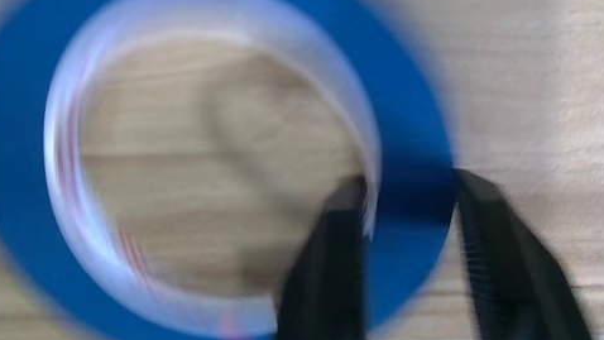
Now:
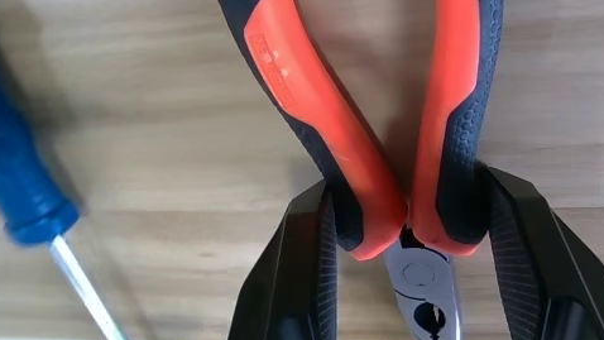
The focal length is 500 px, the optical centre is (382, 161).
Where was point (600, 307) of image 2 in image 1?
on the gripper
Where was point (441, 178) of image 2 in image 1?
moved
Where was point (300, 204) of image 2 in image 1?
on the gripper
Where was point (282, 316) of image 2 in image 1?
on the gripper
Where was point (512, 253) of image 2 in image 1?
on the gripper
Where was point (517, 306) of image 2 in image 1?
on the gripper
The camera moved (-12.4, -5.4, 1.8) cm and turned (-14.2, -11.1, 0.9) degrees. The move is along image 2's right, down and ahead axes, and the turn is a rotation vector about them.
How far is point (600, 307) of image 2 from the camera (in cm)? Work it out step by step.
In image 1: it moves with the camera, so can't triangulate
Estimated depth ~ 7.9 cm
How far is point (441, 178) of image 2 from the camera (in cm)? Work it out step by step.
In image 1: it moved, so can't triangulate
Estimated depth ~ 10.7 cm
